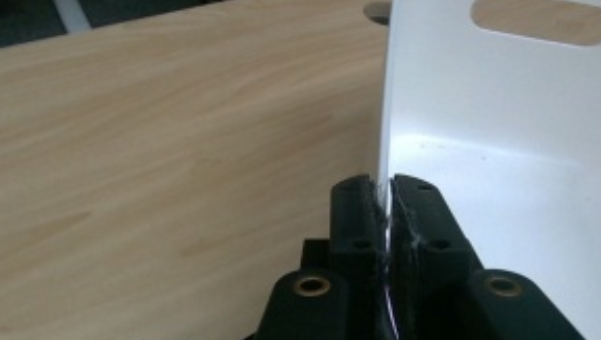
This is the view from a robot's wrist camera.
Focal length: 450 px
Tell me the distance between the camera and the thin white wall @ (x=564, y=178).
27.6 centimeters
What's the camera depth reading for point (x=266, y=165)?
30.7 centimeters
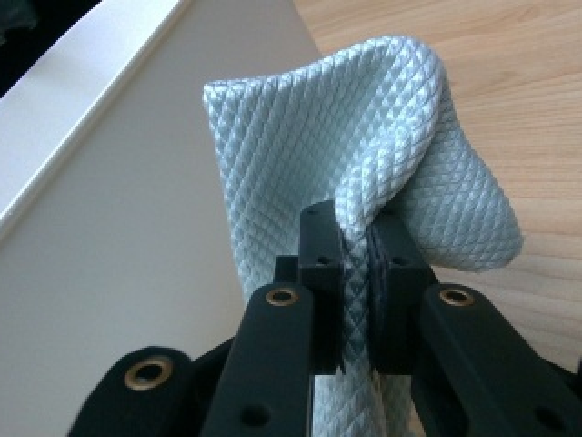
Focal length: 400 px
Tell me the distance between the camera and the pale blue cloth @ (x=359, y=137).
9.9 centimeters
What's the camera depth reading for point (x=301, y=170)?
9.8 centimeters
